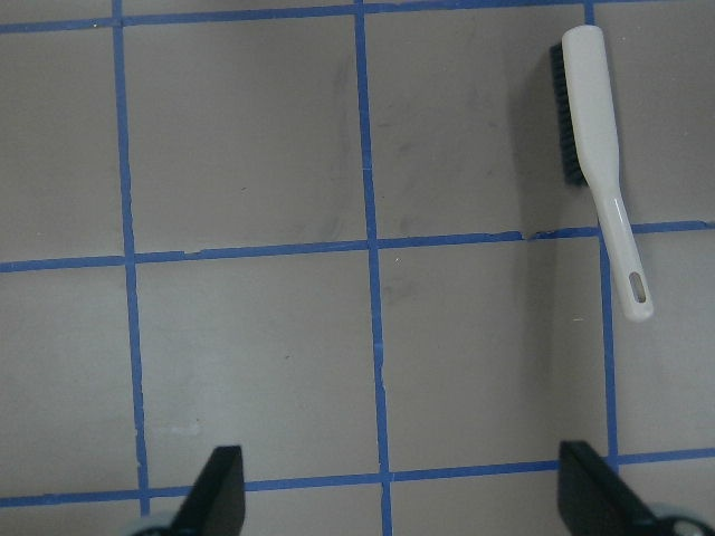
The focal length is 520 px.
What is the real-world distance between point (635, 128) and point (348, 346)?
37.2 centimetres

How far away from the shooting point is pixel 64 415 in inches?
20.42

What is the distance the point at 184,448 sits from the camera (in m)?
0.523

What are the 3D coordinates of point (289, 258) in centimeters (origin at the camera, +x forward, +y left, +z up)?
(52.4, 7.5, 0.6)

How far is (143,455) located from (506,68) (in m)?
0.540

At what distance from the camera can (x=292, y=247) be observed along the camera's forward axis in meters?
0.524

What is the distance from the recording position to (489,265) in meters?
0.530

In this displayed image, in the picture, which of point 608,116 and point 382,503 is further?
point 382,503

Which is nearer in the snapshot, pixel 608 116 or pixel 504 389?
pixel 608 116

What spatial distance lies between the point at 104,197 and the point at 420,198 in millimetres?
318

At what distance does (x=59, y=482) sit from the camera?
1.704 ft

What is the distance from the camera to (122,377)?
0.520 meters

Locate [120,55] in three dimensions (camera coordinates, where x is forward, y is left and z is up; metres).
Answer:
(0.515, 0.244, 0.210)

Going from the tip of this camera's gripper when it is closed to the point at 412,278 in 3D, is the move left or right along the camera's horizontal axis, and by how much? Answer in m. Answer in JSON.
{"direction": "right", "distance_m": 0.039}

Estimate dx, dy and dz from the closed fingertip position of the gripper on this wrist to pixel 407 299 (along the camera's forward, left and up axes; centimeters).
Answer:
(36.8, -3.3, 2.4)

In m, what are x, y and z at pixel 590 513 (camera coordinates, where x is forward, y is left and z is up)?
(0.126, -0.055, -0.061)

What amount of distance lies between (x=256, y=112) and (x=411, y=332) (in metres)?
0.273

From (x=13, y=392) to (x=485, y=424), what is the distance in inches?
18.85

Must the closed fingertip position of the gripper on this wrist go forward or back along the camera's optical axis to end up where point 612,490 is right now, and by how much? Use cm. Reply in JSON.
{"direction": "back", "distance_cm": 4.3}

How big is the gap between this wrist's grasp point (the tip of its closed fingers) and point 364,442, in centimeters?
38.8

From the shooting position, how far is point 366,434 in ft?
1.732

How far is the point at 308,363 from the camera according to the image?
0.526m

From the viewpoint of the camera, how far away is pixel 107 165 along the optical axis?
0.516 meters

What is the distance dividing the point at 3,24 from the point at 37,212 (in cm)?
19.1

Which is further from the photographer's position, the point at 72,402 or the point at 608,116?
the point at 72,402
